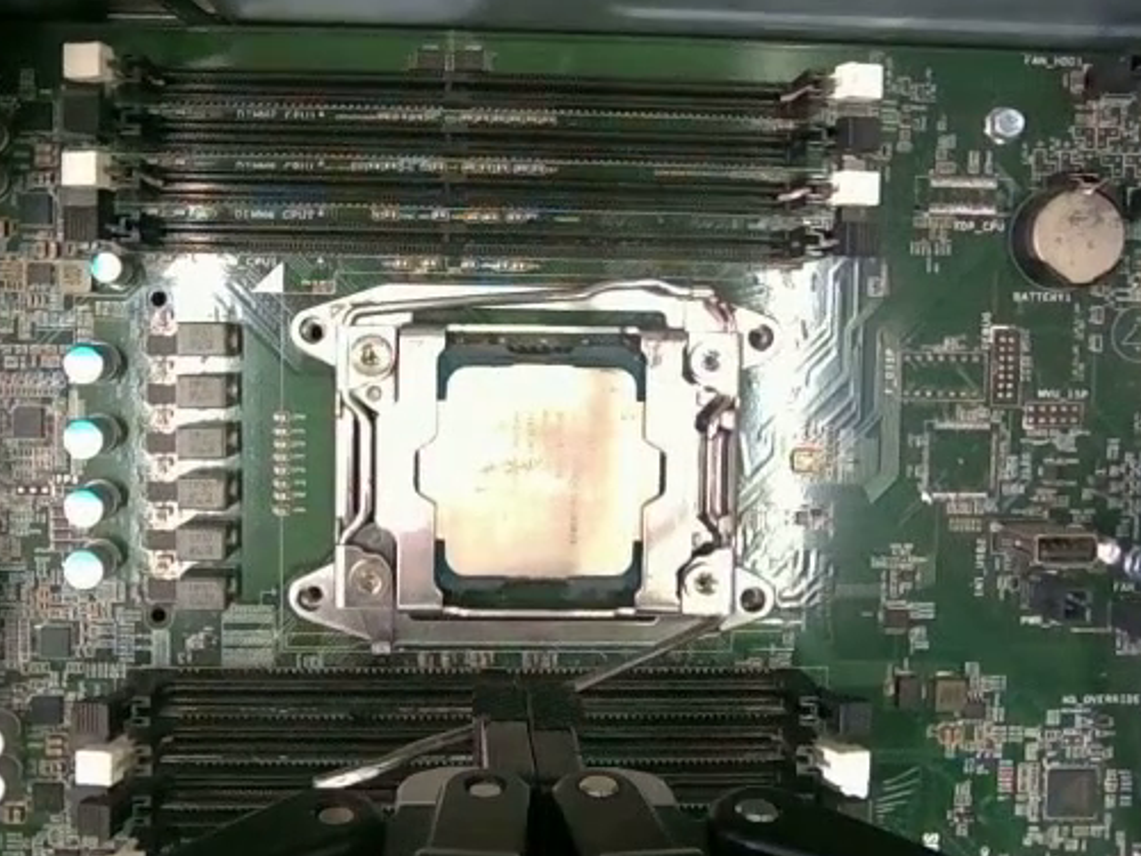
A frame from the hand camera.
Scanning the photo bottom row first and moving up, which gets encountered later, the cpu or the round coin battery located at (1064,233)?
the round coin battery

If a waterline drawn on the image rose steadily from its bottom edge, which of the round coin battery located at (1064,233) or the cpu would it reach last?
the round coin battery

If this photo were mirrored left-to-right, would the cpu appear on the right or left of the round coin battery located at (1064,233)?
right

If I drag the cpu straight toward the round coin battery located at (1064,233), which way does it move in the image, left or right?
right

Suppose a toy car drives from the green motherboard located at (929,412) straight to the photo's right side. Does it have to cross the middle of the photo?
no

